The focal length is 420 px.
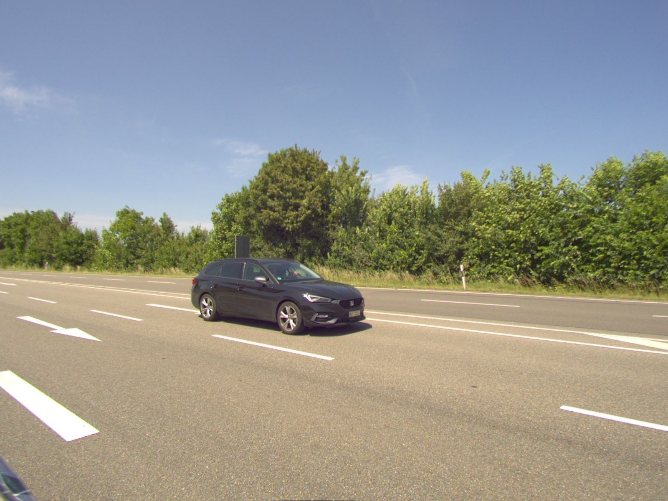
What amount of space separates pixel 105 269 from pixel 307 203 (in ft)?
98.8

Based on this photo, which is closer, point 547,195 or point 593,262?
point 593,262

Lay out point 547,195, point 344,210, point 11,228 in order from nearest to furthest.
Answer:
point 547,195 → point 344,210 → point 11,228

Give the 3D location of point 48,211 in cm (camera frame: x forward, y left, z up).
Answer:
(6663, 4693, 615)

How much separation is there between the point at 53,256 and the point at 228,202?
3518cm

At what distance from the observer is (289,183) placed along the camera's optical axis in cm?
2679

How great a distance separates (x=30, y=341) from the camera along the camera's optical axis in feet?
24.0

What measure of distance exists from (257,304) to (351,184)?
744 inches

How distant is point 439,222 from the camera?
75.9 feet

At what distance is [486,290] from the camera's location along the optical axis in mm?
17930

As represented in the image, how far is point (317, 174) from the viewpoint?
28.5 m

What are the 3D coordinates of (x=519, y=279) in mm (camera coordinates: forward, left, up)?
(19447, -8495, -1286)

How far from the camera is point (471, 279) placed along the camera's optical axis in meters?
20.7

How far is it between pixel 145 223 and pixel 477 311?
42.4 meters

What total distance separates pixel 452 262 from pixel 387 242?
4.59 m

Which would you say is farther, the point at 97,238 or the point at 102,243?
the point at 97,238

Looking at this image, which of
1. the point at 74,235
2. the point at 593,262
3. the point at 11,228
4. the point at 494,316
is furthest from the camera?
the point at 11,228

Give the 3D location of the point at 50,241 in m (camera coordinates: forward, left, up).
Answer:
(53.61, 37.41, 1.17)

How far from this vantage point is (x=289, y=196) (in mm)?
26990

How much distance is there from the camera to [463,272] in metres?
21.2

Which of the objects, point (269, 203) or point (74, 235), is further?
point (74, 235)

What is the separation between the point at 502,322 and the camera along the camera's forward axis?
30.5ft

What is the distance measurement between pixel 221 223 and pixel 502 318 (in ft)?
93.8
